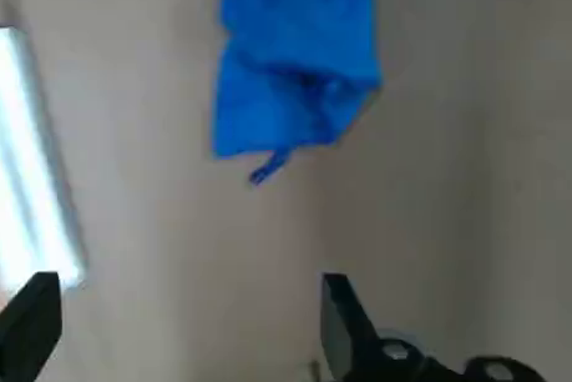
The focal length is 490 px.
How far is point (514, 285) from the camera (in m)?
0.458
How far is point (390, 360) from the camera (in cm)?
9.4
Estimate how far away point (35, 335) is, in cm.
12.4
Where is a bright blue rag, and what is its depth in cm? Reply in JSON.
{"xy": [300, 69], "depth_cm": 38.8}
